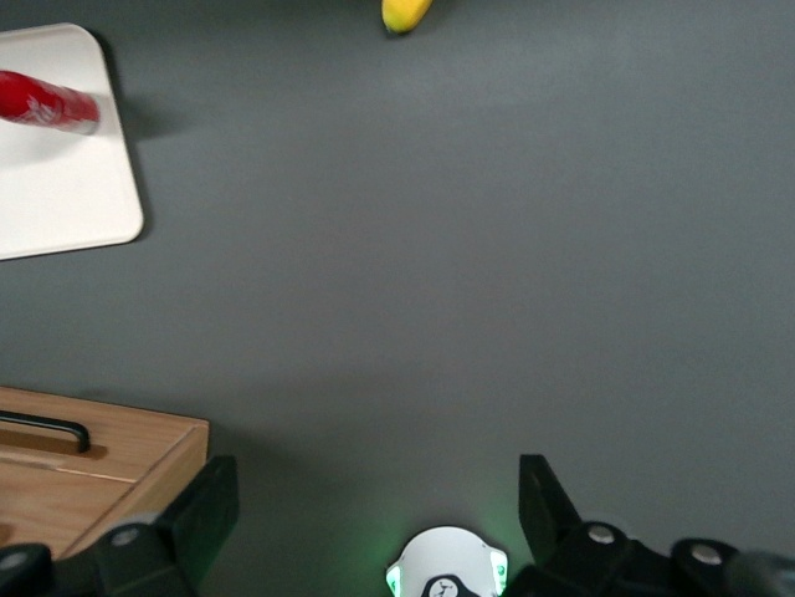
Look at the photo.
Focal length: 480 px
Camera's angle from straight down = 12 deg
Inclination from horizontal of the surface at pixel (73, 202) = 0 deg
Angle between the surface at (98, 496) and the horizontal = 89 deg
